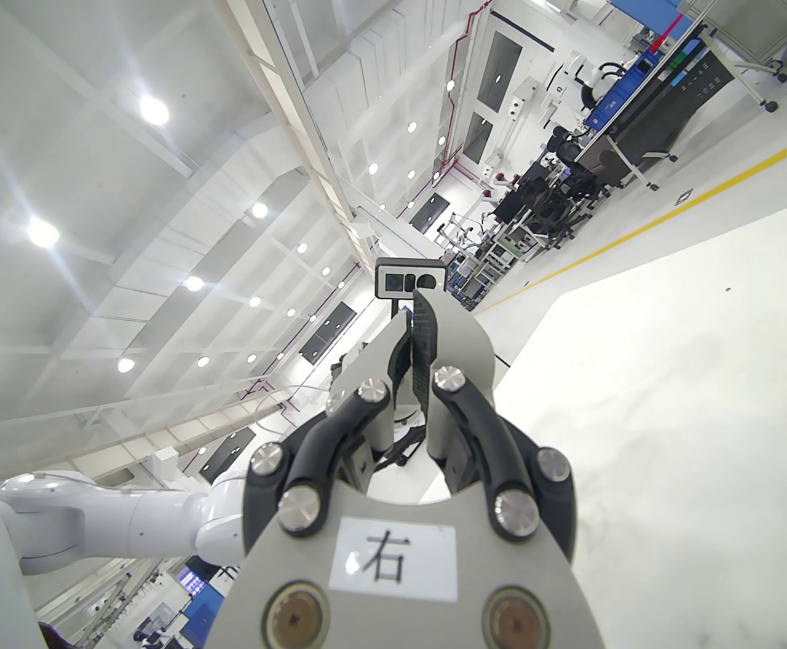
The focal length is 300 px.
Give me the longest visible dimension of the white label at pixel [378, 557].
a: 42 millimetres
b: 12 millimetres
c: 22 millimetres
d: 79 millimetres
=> c: 22 millimetres
